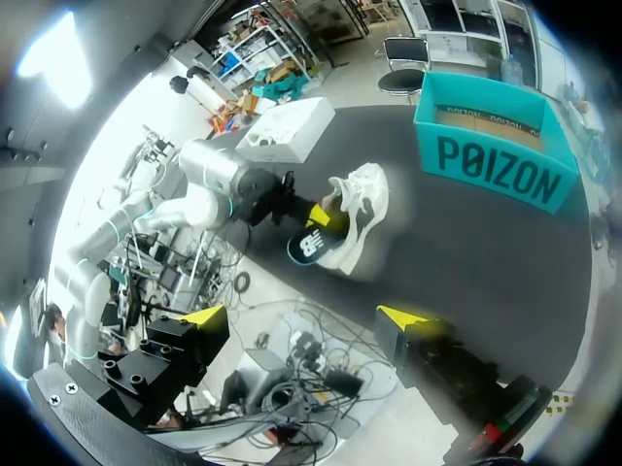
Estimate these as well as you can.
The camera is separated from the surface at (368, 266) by 432 millimetres.
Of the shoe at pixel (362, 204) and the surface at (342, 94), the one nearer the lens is the shoe at pixel (362, 204).
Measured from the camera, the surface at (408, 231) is 411 millimetres away.
